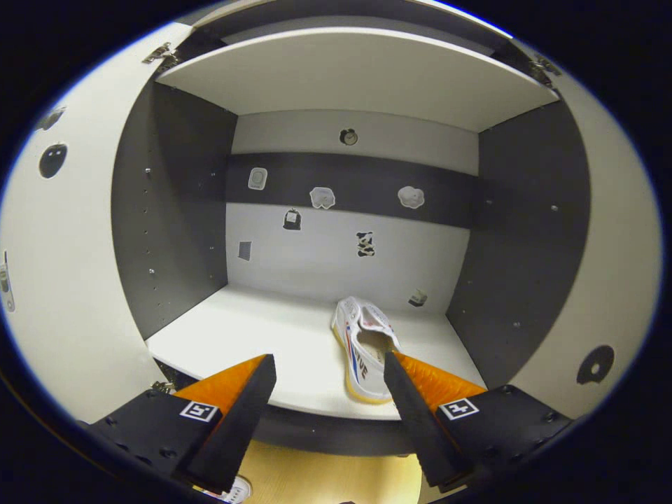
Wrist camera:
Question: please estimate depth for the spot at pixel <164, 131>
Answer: Its depth is about 7.7 inches.

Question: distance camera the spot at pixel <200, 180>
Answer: The depth is 12.5 inches.

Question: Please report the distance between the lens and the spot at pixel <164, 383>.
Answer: Maybe 8.4 inches.

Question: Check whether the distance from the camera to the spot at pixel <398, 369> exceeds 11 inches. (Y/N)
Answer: N.

